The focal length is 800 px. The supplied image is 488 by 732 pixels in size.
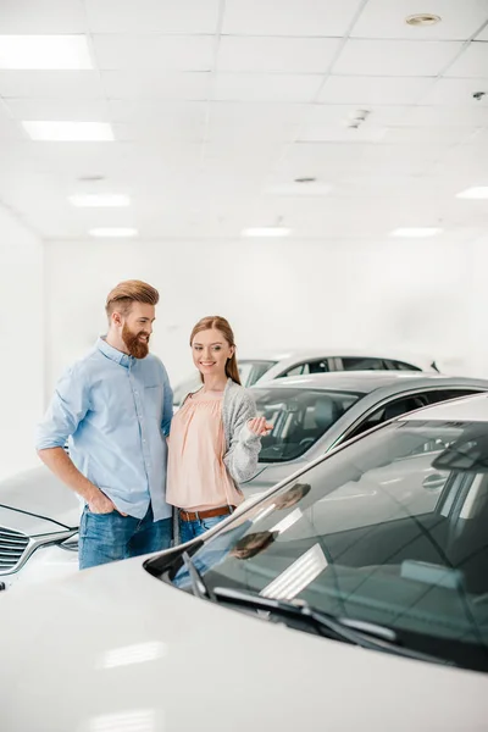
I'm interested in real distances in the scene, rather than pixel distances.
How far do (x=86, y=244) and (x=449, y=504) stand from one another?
43.7 ft

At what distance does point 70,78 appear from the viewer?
19.1 feet

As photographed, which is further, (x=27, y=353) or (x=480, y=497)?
(x=27, y=353)

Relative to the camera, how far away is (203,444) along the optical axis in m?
2.71

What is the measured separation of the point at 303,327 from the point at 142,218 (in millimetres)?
4263

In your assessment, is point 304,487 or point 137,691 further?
point 304,487

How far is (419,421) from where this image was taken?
7.23 ft

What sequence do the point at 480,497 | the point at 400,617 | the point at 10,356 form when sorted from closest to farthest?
the point at 400,617 < the point at 480,497 < the point at 10,356

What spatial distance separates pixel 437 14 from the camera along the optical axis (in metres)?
4.79

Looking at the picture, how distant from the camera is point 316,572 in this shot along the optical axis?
5.74ft

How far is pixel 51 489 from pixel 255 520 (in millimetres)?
1896

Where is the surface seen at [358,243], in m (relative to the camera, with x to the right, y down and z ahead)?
(2.18, -2.34, 15.27)

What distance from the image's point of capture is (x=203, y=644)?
1.48 metres

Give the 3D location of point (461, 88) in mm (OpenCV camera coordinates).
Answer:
(1687, -2150, 6191)

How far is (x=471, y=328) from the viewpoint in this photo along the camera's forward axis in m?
15.5

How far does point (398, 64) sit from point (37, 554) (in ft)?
13.8

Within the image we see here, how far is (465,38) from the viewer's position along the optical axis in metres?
5.18

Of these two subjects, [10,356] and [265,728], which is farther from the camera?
[10,356]

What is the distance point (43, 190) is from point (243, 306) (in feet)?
18.9

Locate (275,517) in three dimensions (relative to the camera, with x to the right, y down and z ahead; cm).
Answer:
(8, 38, 201)

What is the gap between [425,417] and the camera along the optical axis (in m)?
2.21

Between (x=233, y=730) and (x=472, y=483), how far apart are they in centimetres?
111

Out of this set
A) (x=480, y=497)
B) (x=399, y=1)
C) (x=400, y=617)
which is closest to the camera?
(x=400, y=617)
